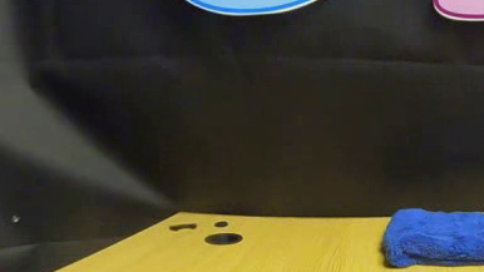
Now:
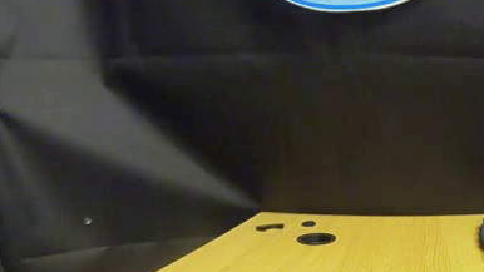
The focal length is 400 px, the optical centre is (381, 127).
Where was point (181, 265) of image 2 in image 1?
[90, 262]
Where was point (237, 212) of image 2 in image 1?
[155, 212]
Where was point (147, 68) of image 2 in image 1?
[69, 71]
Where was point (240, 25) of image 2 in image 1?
[152, 29]
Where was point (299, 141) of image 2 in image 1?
[207, 142]
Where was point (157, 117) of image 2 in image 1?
[78, 119]
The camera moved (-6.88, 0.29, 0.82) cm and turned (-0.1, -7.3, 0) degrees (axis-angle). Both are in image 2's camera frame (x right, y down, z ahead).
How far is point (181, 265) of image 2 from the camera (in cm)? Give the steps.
Match in image 1: (90, 262)
Lens distortion: too large to triangulate
Estimated depth ~ 39.7 cm
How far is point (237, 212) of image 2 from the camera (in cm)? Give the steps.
Match in image 1: (155, 212)
Lens distortion: too large to triangulate
Estimated depth ~ 65.9 cm
